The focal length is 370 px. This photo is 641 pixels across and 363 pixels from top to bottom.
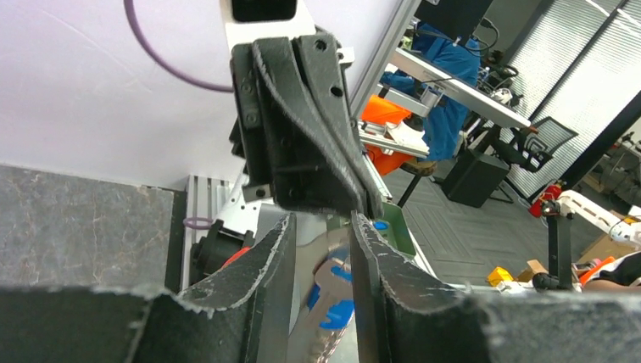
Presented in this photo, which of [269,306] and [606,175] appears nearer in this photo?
[269,306]

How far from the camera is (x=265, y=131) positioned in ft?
0.694

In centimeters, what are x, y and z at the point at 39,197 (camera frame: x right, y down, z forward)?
(-48.1, 2.7, 63.0)

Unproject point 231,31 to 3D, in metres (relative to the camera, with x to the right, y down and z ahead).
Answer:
(-0.055, -0.093, 0.226)

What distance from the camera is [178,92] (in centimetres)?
70.1

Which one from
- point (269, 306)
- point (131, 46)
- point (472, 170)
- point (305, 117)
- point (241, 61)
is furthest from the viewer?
point (472, 170)

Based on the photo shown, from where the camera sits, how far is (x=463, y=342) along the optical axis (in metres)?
0.037

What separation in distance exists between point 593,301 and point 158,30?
28.29 inches

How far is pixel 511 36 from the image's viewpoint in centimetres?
414.7

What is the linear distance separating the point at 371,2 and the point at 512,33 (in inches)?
167.60

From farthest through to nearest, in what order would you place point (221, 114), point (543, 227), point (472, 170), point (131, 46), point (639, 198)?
1. point (639, 198)
2. point (543, 227)
3. point (472, 170)
4. point (221, 114)
5. point (131, 46)

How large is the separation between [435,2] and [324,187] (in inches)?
32.20

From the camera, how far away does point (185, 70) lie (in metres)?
0.679

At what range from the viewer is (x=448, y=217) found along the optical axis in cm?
286.1

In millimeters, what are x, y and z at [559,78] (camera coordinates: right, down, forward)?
(2532, -1095, 3785)

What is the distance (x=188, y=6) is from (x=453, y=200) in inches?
115.49

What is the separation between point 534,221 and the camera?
353.1 cm

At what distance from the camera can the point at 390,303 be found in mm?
66

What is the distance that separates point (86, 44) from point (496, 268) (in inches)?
99.36

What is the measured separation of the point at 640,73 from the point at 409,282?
4.418 metres

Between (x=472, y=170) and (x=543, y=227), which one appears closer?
(x=472, y=170)

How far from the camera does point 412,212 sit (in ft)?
8.855

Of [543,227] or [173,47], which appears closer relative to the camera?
[173,47]
